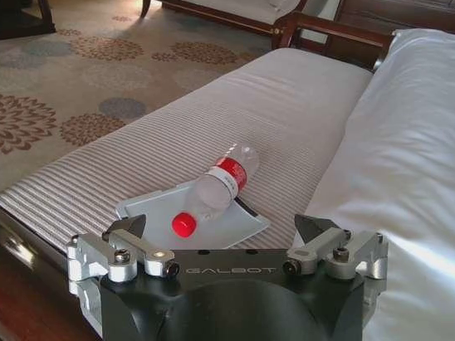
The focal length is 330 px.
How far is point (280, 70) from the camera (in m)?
1.190
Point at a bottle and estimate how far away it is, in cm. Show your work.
Location: (213, 192)
Edges: (200, 177), (229, 205)
Apparent size = sqrt((229 - 200)^2 + (205 - 177)^2) = 40 px
Actual size ≈ 6.0 cm
Distance = focal length * actual size / apparent size = 330 * 6.0 / 40 = 49.5 cm
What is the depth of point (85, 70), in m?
2.042
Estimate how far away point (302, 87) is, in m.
1.071
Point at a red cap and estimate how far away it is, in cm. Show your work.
Location: (183, 222)
Edges: (176, 233), (192, 216)
Apparent size = sqrt((192 - 176)^2 + (233 - 216)^2) = 23 px
Actual size ≈ 3.2 cm
Distance = focal length * actual size / apparent size = 330 * 3.2 / 23 = 45.9 cm
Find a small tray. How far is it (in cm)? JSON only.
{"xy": [239, 222], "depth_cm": 50.3}
